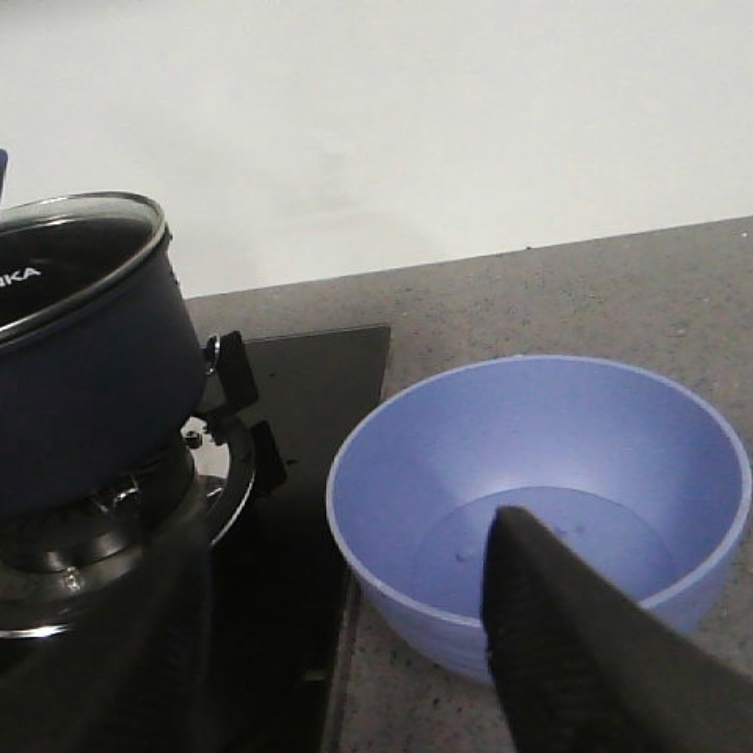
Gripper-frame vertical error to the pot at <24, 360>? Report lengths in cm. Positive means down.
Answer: 3.5
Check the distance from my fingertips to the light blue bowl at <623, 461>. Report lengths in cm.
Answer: 25.1
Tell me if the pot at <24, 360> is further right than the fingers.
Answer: no
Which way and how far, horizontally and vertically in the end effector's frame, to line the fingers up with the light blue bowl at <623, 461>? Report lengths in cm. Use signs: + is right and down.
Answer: (12.2, 9.0)
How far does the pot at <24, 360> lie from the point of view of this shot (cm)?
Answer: 30.1
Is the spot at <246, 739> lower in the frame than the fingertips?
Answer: yes
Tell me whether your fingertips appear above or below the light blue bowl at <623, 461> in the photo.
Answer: below
